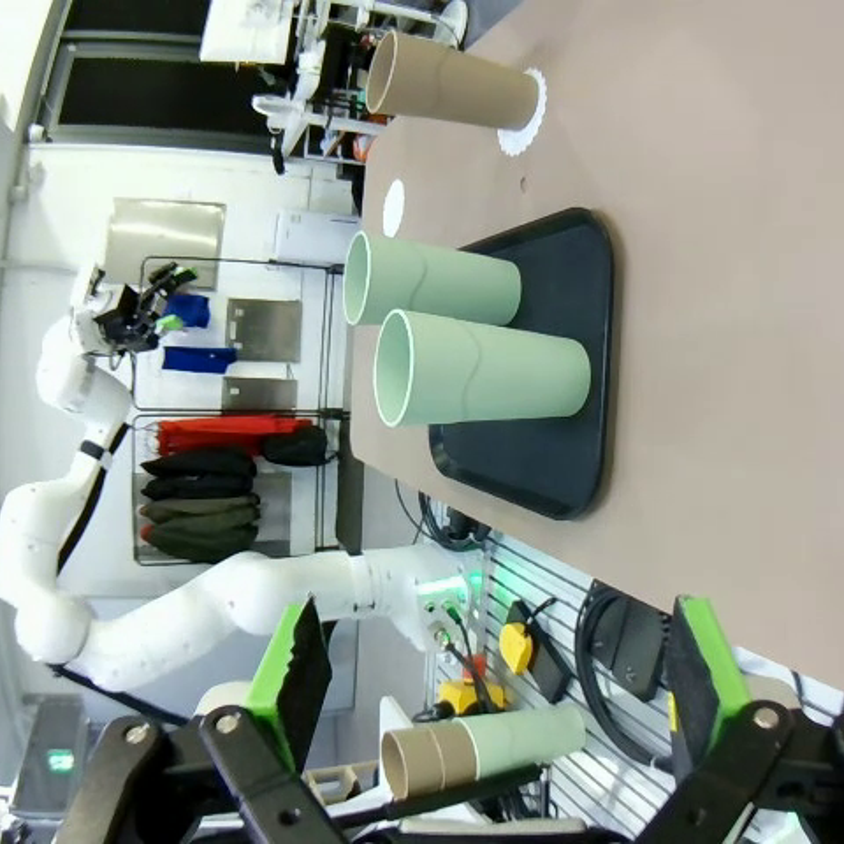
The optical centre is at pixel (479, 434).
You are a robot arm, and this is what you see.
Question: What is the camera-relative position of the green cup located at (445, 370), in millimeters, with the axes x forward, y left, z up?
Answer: (442, 26, 49)

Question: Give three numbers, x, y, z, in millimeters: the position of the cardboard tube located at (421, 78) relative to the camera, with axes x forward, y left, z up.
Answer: (511, 56, 329)

